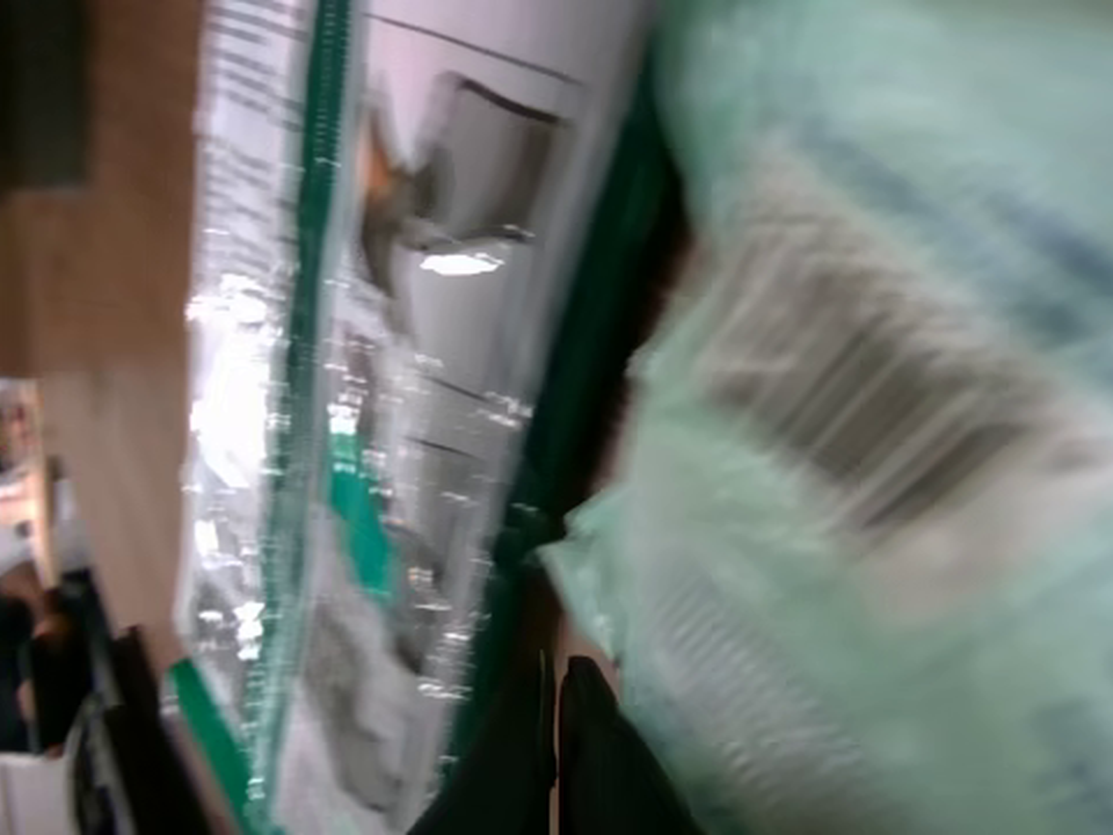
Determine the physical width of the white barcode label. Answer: Just about 2.1 cm.
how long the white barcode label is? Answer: Estimated 3.4 cm.
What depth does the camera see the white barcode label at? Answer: About 6.0 cm.
